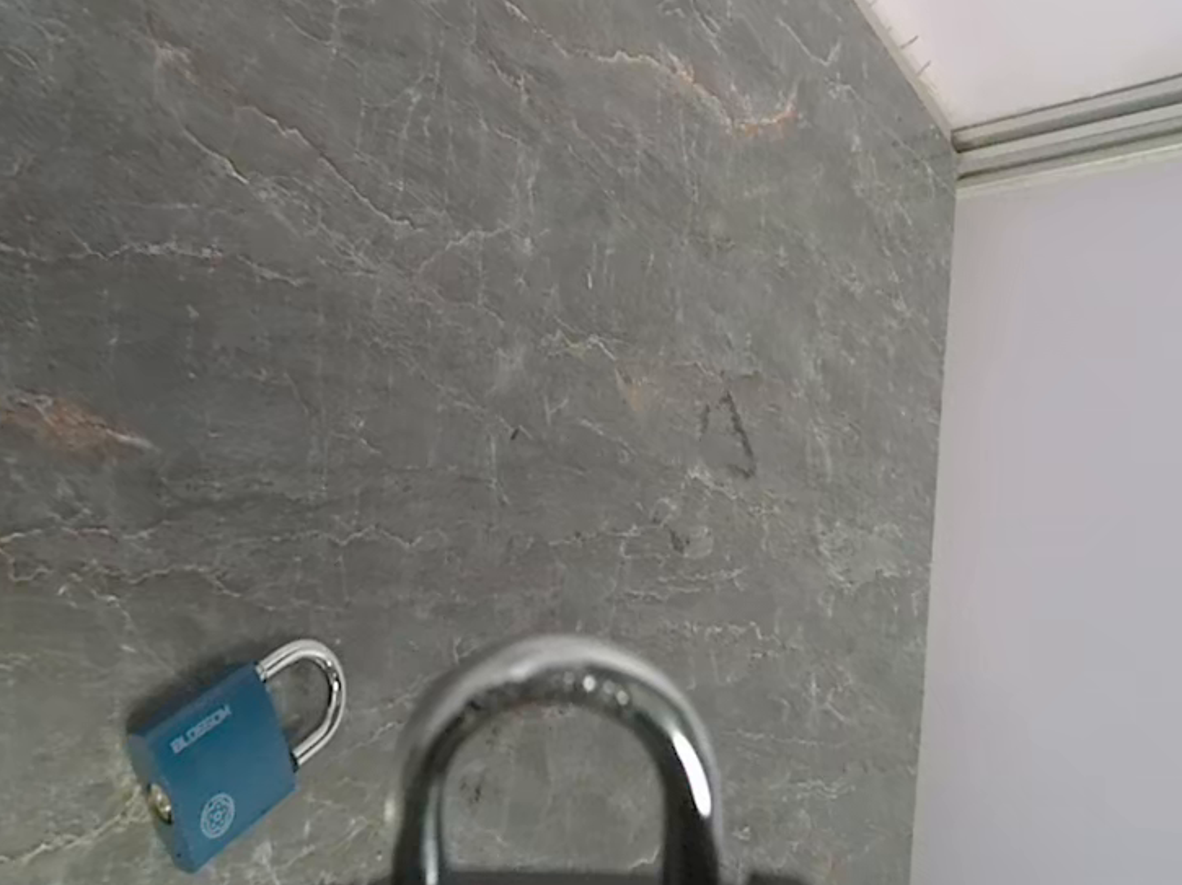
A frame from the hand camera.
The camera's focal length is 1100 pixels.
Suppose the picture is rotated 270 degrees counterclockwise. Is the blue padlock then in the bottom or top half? Top.
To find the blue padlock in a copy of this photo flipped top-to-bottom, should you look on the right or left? Left.
